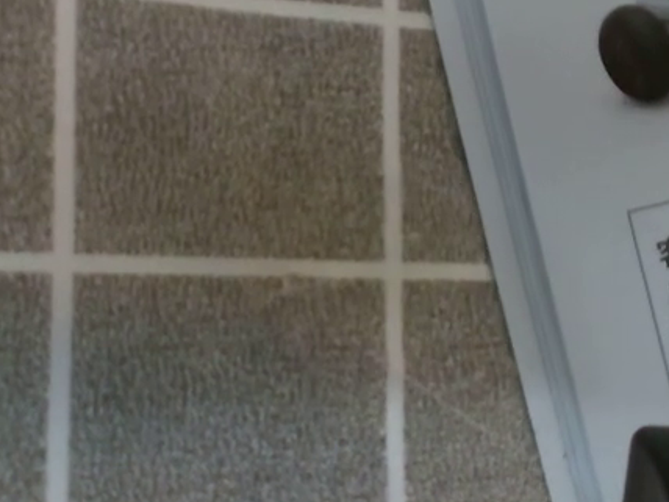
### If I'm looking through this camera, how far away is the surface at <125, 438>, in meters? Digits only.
0.151

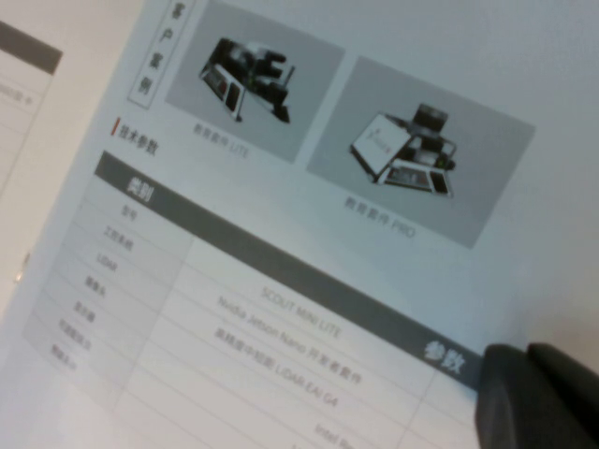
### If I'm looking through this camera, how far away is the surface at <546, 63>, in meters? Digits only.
0.124

